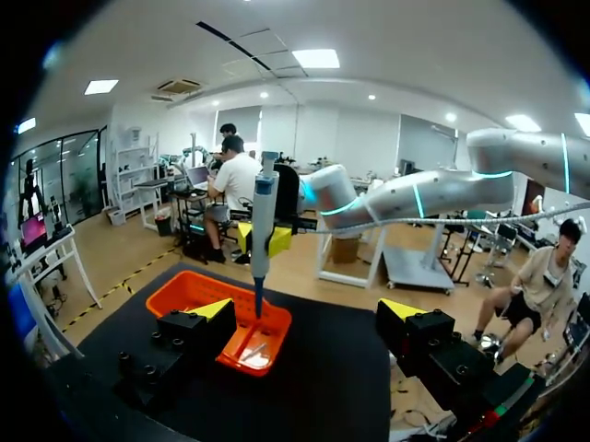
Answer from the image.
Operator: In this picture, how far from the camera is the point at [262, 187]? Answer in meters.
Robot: 0.189 m.
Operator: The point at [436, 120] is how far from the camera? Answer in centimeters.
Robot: 341.9 cm.
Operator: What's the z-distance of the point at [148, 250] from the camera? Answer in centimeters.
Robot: 193.7 cm.
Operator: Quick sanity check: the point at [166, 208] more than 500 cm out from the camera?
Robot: No.
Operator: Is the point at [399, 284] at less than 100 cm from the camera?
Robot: No.
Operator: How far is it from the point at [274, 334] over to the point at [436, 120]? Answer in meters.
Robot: 5.369 m.
